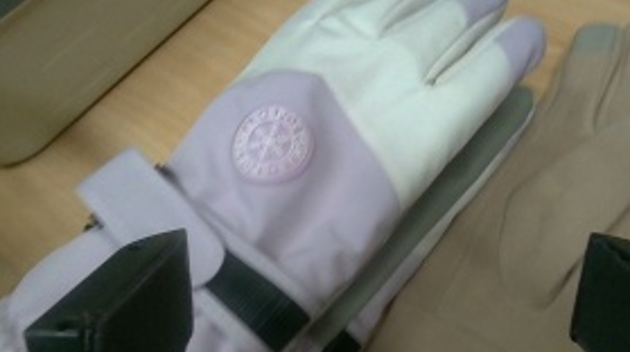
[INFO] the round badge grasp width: 1.1 in.
